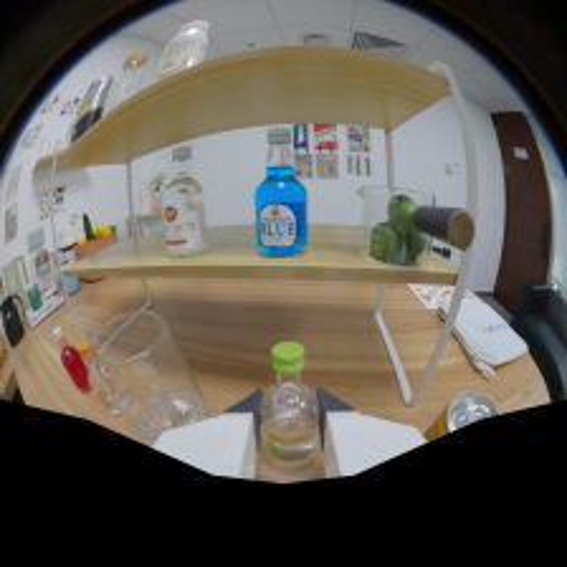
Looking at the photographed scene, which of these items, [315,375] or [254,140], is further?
[254,140]

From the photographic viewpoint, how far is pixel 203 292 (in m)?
0.488

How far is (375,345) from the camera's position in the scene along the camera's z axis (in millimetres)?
300

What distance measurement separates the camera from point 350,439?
0.065 m

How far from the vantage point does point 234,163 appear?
1.762 meters

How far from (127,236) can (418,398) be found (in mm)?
882

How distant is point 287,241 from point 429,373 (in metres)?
0.181

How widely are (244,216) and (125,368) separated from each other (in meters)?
2.009

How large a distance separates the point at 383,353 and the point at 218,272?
0.253 meters

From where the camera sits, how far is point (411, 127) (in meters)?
1.382

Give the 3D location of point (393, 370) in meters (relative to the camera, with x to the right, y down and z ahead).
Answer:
(0.144, 0.112, 0.248)

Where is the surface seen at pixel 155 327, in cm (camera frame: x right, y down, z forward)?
(-9.1, 3.1, 13.7)

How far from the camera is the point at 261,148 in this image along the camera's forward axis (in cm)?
168.1

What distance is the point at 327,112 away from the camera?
0.668ft

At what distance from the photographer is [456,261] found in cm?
181.8

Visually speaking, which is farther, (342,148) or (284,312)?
(342,148)

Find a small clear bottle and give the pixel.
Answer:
(289, 411)

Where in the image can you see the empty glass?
(150, 370)

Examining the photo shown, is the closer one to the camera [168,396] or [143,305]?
[168,396]
